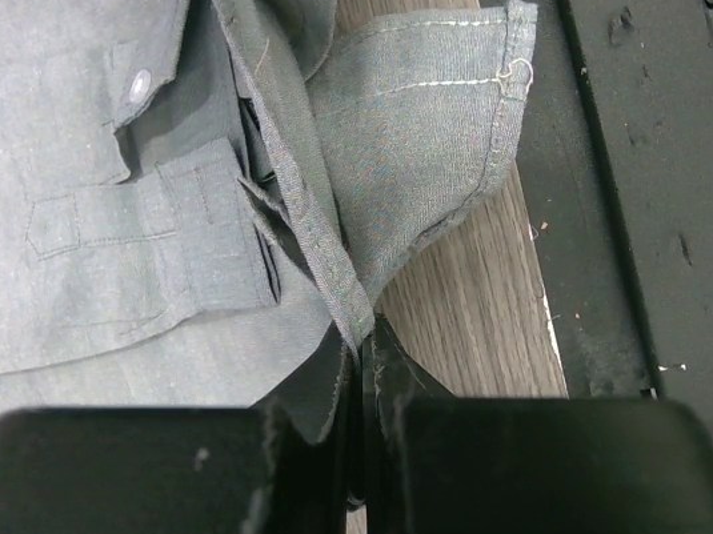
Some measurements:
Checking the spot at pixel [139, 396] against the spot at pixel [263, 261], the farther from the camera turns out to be the spot at pixel [139, 396].
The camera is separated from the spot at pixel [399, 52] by five inches.
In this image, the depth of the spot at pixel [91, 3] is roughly nine inches.
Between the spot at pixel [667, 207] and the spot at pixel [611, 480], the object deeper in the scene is the spot at pixel [667, 207].
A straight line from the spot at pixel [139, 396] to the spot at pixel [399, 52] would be seven inches long.
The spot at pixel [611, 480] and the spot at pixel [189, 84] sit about eight inches from each other.
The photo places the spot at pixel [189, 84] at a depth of eight inches.
